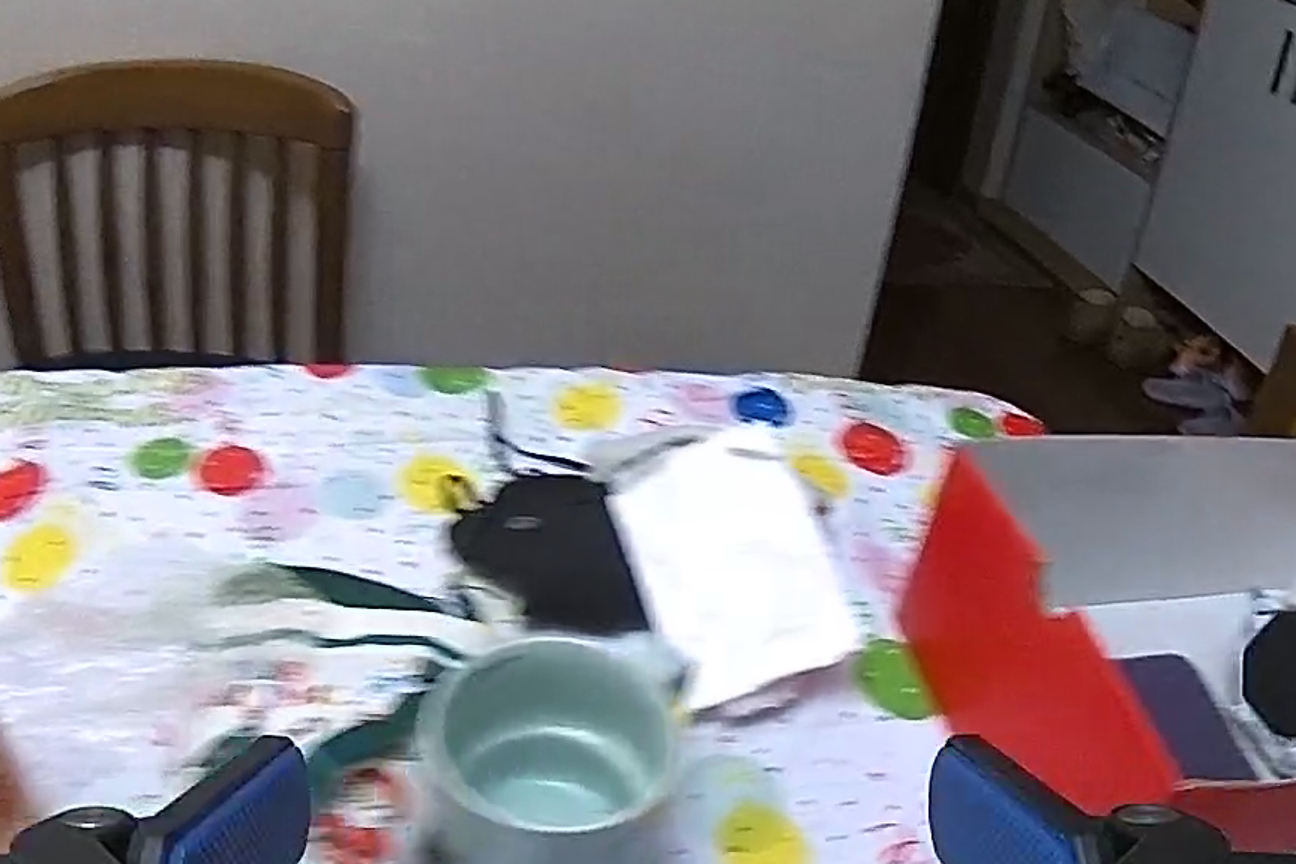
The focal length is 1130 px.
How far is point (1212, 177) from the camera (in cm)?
228.8
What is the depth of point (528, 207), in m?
1.348
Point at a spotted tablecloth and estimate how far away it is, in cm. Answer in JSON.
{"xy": [62, 444], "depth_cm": 58.1}
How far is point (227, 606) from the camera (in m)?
0.467
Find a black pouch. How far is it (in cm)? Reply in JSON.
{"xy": [558, 549], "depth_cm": 53.1}
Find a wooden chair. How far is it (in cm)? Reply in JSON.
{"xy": [168, 221], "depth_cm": 121.7}
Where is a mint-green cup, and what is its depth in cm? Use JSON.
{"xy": [549, 789], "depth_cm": 42.7}
